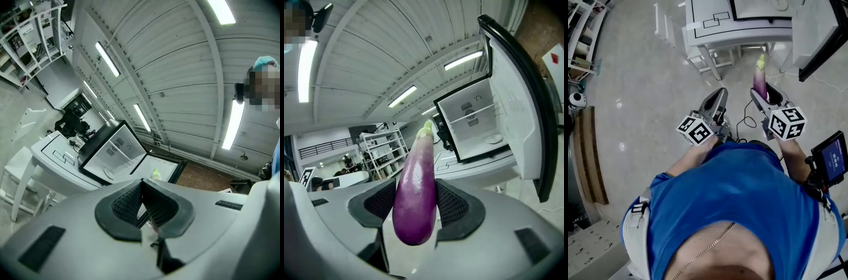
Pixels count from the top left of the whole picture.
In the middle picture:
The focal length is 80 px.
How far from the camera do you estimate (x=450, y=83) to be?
3.304m

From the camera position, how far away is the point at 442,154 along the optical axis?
40.20 inches

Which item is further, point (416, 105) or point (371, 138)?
point (416, 105)

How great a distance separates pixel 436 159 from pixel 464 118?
1.706 feet

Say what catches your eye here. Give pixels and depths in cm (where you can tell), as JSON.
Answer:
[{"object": "open white fridge", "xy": [475, 128], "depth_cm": 65.4}, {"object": "glossy purple eggplant", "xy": [415, 196]}]

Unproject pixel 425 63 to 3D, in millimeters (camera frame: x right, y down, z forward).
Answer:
(83, -2031, 1723)

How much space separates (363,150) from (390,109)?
89.79 inches

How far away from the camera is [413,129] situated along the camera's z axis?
6.023 m

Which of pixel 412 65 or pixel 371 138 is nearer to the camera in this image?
pixel 412 65

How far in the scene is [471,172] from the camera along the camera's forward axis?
0.444m

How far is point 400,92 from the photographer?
2742mm

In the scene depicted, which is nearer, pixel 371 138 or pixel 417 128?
pixel 371 138

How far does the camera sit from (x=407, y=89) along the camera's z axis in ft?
7.441

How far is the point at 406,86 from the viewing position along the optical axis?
2577 millimetres

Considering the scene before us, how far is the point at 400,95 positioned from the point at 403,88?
48.3 centimetres

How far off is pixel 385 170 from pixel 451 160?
296.0cm

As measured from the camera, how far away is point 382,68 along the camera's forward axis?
1.447m

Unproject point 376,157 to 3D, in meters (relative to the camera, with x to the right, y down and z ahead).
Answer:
(-1.696, 0.624, 2.630)
